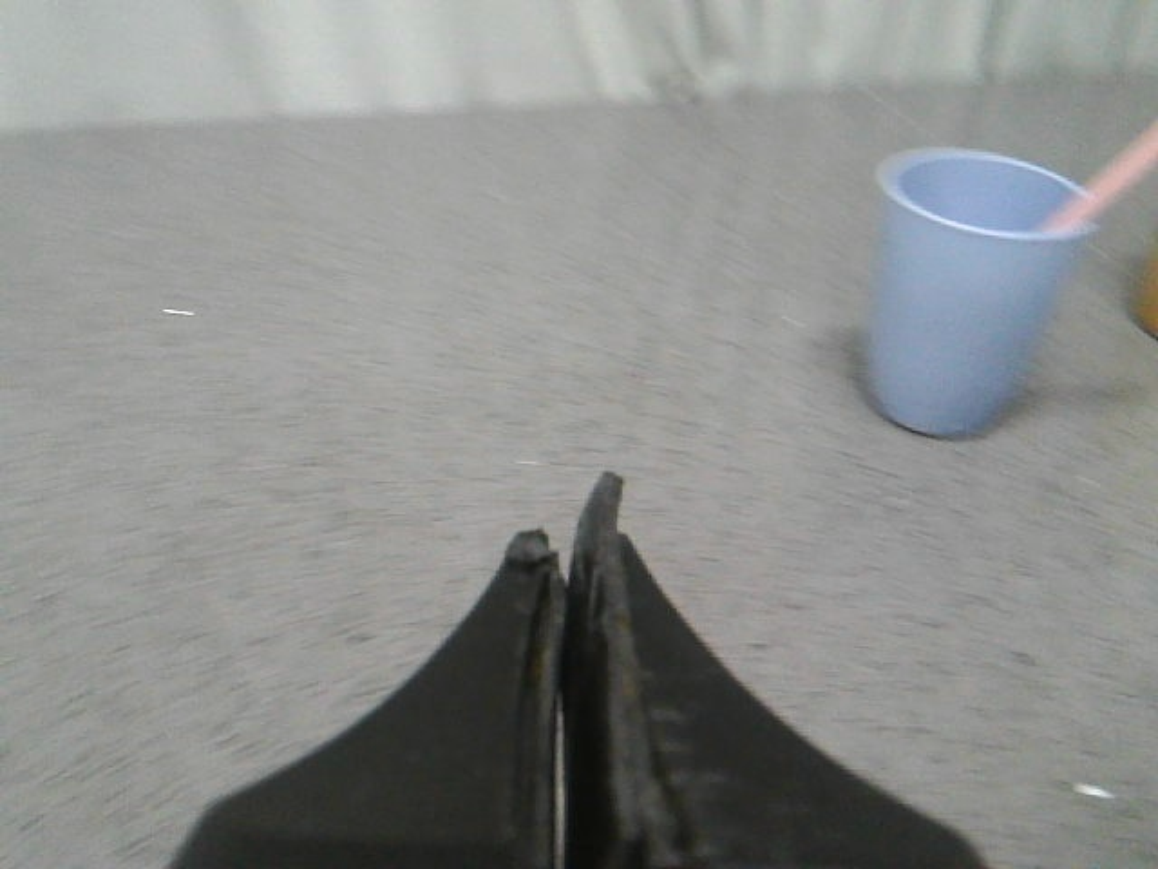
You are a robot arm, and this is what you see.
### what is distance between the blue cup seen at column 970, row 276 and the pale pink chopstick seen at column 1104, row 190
5.3 centimetres

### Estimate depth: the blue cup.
33.9 centimetres

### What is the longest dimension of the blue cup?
12.0 centimetres

